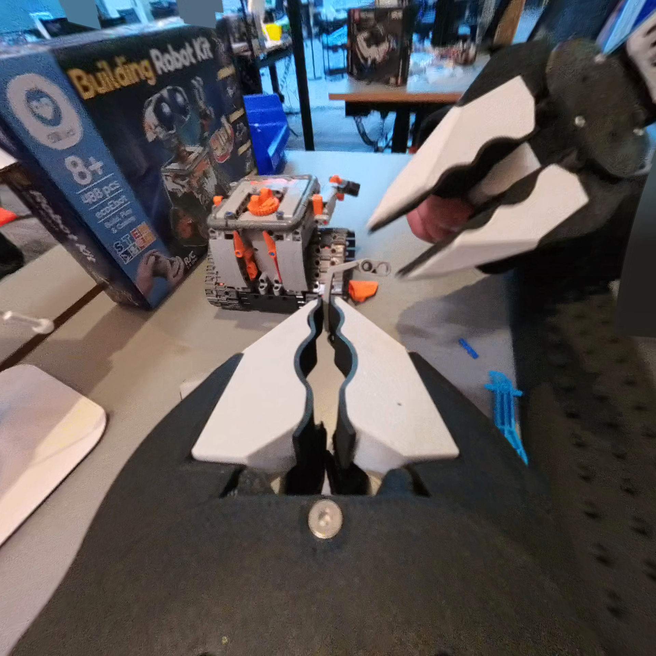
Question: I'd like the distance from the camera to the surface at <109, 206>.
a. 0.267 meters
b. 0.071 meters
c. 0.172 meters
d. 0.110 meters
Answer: a

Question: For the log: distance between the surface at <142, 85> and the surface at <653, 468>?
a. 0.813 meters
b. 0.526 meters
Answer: b

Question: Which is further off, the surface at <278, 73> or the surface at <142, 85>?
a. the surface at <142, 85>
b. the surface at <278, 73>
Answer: b

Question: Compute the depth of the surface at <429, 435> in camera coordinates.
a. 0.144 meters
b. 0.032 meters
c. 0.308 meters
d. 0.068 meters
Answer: d

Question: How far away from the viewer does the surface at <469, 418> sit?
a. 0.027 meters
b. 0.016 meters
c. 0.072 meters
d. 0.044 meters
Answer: c

